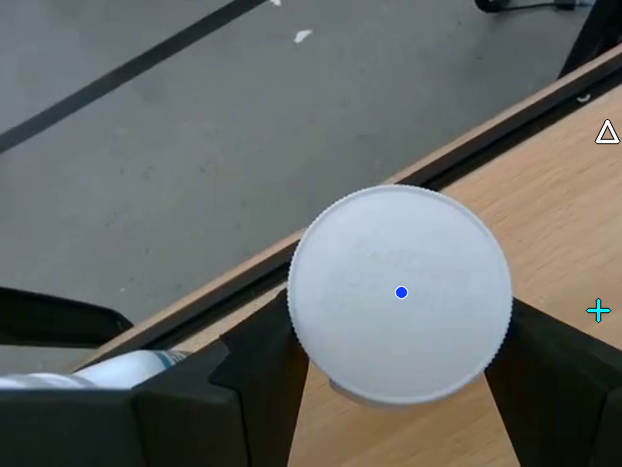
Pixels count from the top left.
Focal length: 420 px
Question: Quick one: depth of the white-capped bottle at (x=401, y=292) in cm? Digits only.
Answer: 8.0

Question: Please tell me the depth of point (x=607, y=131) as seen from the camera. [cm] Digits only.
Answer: 14.3

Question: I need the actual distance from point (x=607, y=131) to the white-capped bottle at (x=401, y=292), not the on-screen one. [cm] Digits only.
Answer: 12.1

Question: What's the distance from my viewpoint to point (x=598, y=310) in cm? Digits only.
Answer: 12.9

